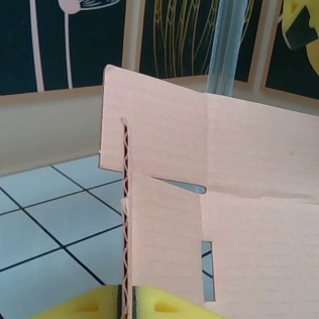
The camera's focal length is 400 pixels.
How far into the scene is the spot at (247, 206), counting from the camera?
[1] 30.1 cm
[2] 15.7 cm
2
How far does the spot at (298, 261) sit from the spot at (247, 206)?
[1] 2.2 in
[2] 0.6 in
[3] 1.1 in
3
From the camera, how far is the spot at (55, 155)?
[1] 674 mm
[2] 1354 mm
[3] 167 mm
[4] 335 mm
1
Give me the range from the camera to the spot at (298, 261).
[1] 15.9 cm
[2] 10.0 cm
1
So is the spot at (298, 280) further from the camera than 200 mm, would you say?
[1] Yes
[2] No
2
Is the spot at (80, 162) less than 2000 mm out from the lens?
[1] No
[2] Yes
2
